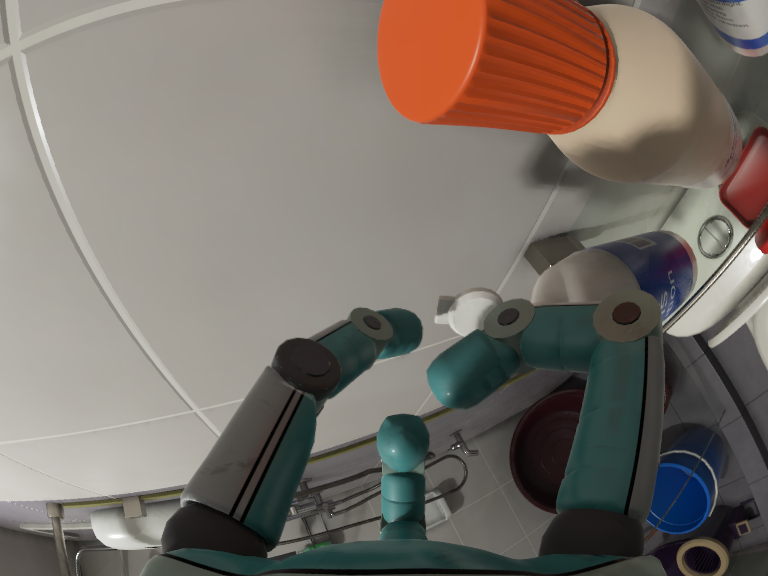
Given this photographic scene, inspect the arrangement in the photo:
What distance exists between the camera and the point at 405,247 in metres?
0.211

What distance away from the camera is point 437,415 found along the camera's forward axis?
634 millimetres

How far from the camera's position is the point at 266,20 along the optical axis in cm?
8.5

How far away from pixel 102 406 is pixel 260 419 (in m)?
0.258

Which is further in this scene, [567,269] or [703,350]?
[703,350]

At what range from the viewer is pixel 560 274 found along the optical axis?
5.55 inches

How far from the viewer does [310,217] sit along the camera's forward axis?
162mm

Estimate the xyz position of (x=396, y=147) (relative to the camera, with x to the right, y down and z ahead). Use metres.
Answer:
(0.006, -0.067, 0.151)

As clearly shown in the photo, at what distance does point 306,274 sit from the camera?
192 mm

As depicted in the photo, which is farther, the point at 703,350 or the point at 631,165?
the point at 703,350

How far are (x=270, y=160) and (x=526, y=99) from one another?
0.346 ft

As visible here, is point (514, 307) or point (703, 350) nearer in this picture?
point (514, 307)

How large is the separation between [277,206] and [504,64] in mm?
122

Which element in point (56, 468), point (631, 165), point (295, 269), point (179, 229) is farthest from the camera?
point (56, 468)

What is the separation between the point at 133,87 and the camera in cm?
8.0

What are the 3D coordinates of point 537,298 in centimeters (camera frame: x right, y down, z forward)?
(7.3, 0.5, 15.0)

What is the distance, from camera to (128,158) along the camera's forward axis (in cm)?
9.8

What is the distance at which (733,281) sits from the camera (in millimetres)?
314

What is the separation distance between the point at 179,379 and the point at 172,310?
82 millimetres

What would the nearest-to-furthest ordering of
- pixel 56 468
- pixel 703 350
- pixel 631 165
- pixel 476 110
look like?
pixel 476 110 < pixel 631 165 < pixel 56 468 < pixel 703 350

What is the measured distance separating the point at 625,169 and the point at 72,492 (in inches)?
29.43

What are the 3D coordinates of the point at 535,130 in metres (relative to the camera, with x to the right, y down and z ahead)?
(0.040, -0.042, 0.077)

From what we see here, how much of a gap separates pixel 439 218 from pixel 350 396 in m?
0.248
